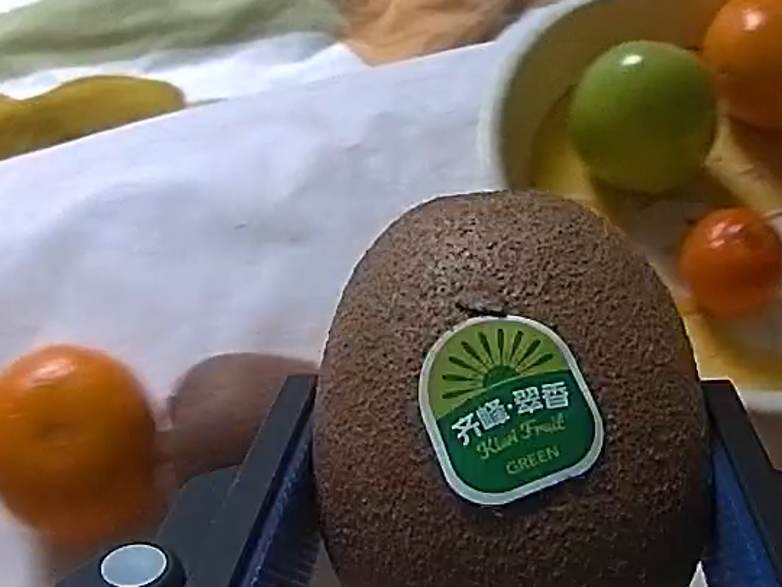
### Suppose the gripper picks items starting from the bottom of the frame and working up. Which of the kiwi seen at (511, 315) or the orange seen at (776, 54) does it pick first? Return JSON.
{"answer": "the kiwi"}

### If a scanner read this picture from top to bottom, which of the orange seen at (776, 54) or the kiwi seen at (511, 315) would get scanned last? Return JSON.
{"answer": "the kiwi"}

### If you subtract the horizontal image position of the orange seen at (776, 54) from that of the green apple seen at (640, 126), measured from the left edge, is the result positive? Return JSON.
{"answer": "no"}

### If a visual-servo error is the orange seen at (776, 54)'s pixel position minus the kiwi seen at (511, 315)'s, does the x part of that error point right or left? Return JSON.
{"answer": "right"}

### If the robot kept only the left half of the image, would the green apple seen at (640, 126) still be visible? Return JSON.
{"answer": "no"}

